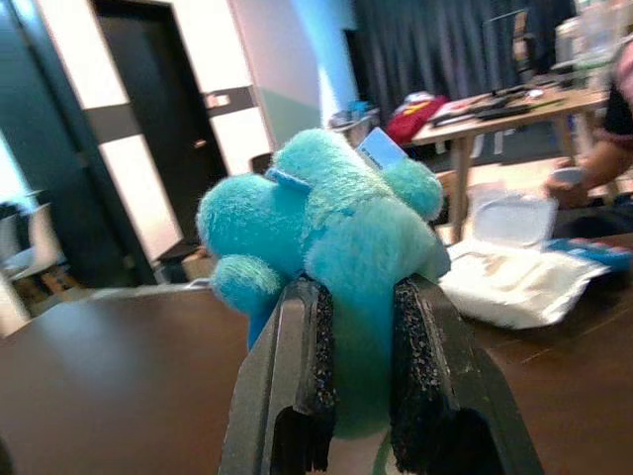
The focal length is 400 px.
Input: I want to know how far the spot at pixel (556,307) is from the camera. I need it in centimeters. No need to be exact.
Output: It's roughly 33 cm from the lens.
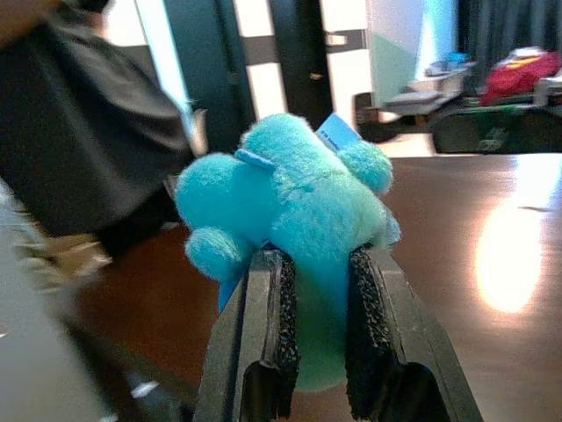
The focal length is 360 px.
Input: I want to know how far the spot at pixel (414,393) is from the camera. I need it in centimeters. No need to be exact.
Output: It's roughly 7 cm from the lens.
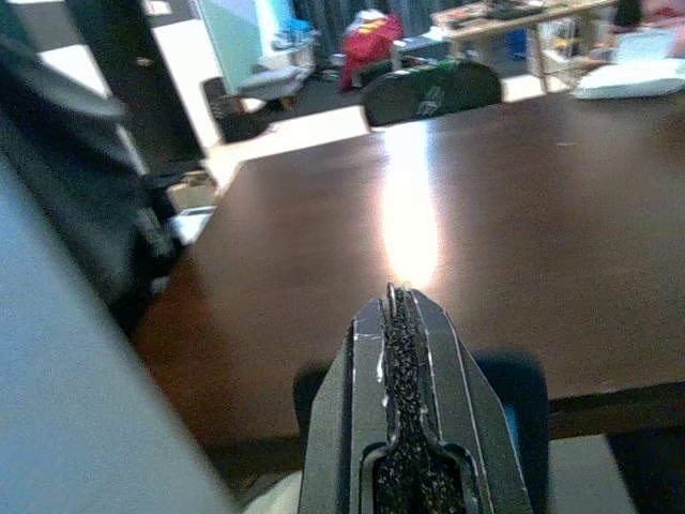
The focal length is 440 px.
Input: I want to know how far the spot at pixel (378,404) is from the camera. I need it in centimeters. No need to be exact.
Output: It's roughly 7 cm from the lens.
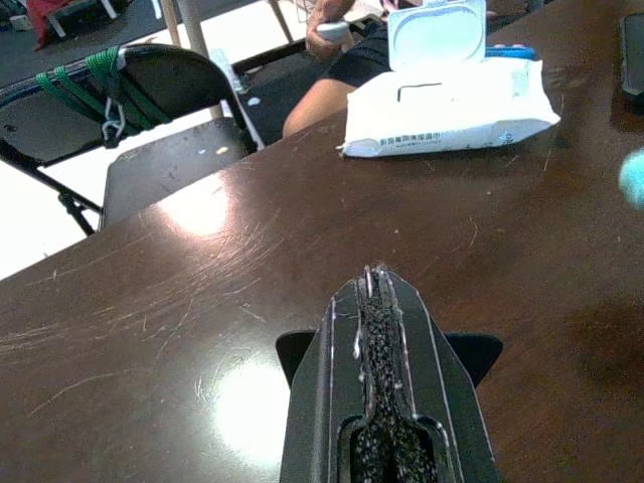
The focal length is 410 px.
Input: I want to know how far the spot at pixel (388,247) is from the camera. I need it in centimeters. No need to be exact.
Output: It's roughly 29 cm from the lens.
